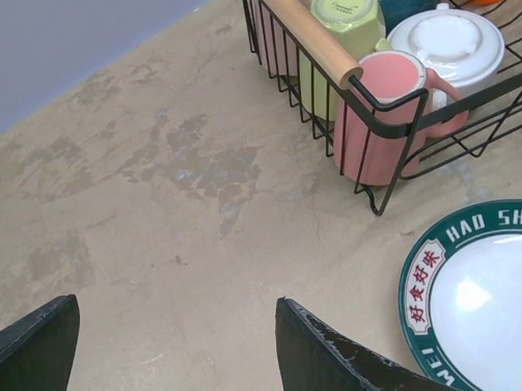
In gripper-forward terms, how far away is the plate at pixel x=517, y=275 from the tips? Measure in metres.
About 0.147 m.
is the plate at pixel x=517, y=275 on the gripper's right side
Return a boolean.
True
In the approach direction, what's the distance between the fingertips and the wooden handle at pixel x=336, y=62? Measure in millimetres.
About 195 mm.
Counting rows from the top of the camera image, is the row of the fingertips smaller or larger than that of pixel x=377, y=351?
Smaller.
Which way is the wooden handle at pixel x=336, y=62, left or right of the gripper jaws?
Right.
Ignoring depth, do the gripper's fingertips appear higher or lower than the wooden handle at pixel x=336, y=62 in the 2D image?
Lower.
